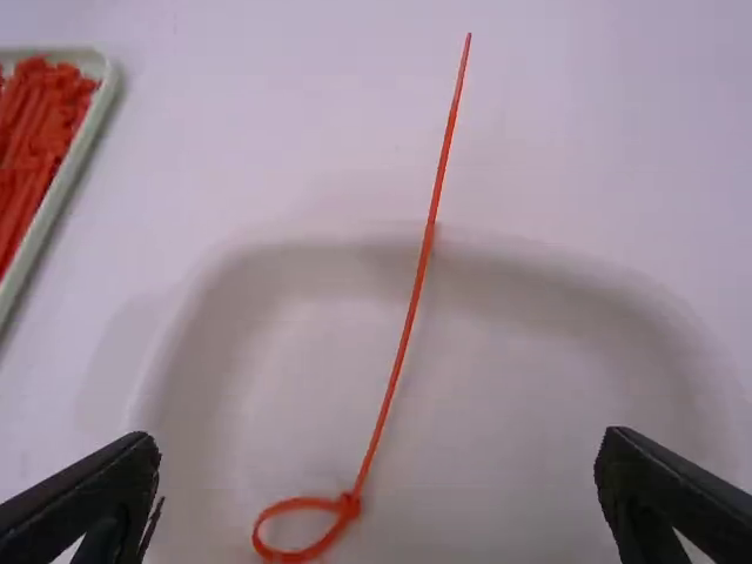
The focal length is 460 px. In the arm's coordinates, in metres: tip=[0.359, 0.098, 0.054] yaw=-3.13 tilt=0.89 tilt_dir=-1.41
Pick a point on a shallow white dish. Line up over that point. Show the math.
Shallow white dish: at (199, 295)
Going straight down, the gripper lands at: (423, 474)
Error right in the picture ≈ -0.081 m
Error up in the picture ≈ 0.064 m
Picture right, in the arm's axes = (cos(yaw), sin(yaw)) = (cos(-3.13), sin(-3.13)) = (-1.000, -0.012)
Picture up, in the arm's axes = (-sin(yaw), cos(yaw)) = (0.012, -1.000)
Move = error right × picture right + error up × picture up = -0.081 × (-1.000, -0.012) + 0.064 × (0.012, -1.000) = (0.082, -0.063) m
New position = tip + move = (0.359, 0.098) + (0.082, -0.063) = (0.441, 0.035) m
Distance to move = √(0.082² + (-0.063)²) = 0.103 m
Lined up before moving (within 0.02 m)? 0.103 ≥ 0.02, so no
